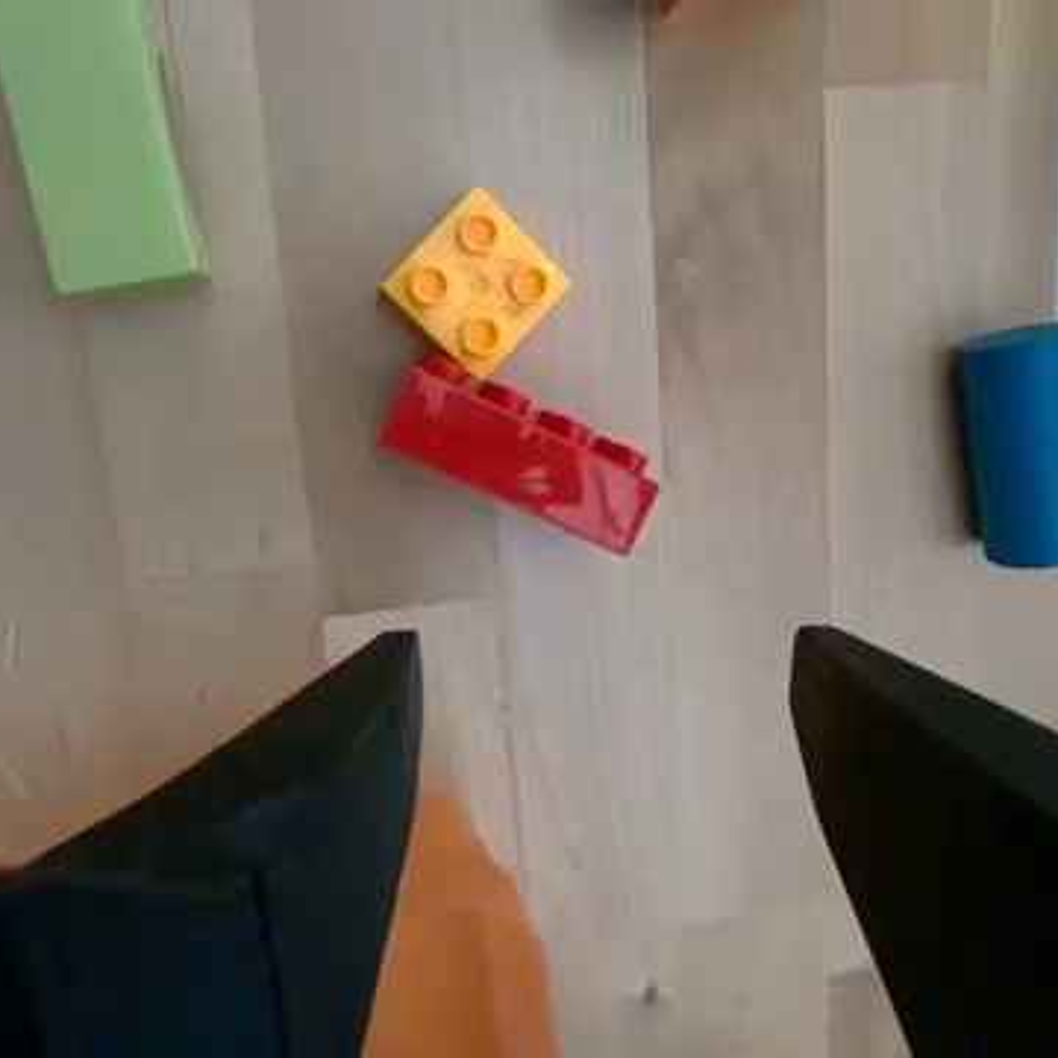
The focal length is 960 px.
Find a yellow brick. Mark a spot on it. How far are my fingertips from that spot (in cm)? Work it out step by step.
Where the fingertips would meet: pixel (609, 693), depth ~ 10.9 cm
Yellow brick: pixel (474, 280), depth ~ 22.0 cm
Ahead = object depth - fingertip depth = 22.0 - 10.9 = 11.1 cm
Right of the fingertips ~ -2.0 cm
Down from the fingertips ~ -7.6 cm
Straight-line distance = sqrt(ahead**2 + right**2 + down**2) = sqrt(11.1**2 + (-2.0)**2 + (-7.6)**2) = 13.6 cm
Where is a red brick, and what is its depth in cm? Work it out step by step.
Position in the image: (518, 459)
Edges: (398, 395), (650, 514)
Apparent size = sqrt((650 - 398)**2 + (514 - 395)**2) = 279 px
Actual size ~ 6.5 cm
Distance = focal length * actual size / apparent size = 960 * 6.5 / 279 = 22.4 cm
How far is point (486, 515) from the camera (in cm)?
25.0
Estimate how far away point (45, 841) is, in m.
0.246
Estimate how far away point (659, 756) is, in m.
0.273
